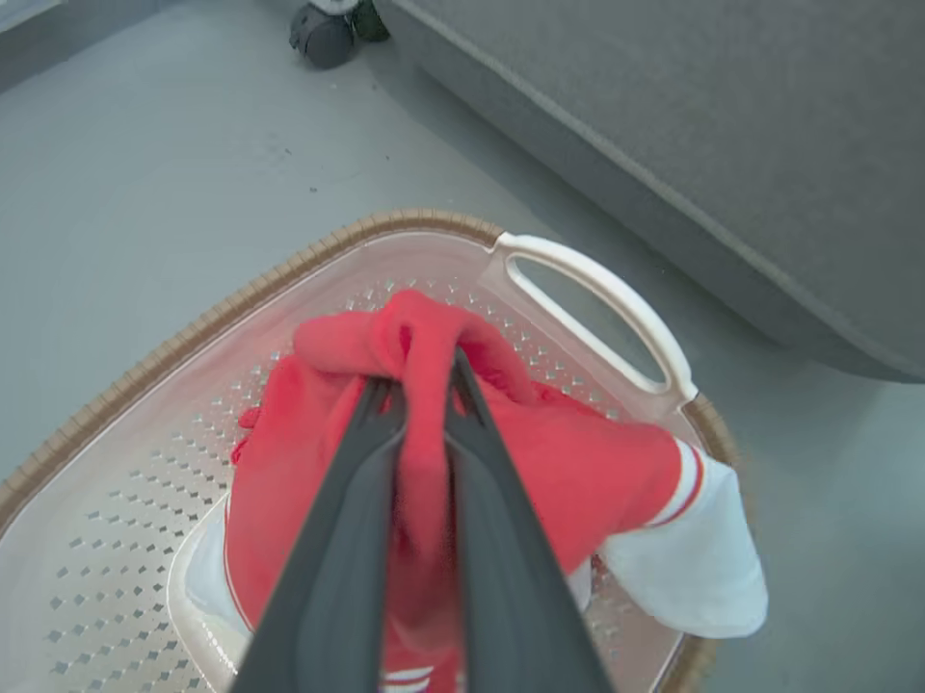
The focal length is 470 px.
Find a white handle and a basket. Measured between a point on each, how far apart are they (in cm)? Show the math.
White handle: pixel (671, 393), depth ~ 20.8 cm
Basket: pixel (49, 612), depth ~ 19.4 cm
Gap in the image plane ~ 28.7 cm
Depth gap = 20.8 - 19.4 = 1.4 cm
Straight-line distance = sqrt(gap in the image plane**2 + depth gap**2) = sqrt(28.7**2 + 1.4**2) = 28.7 cm
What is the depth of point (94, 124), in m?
0.443
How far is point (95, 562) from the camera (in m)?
0.223
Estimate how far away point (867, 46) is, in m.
0.182
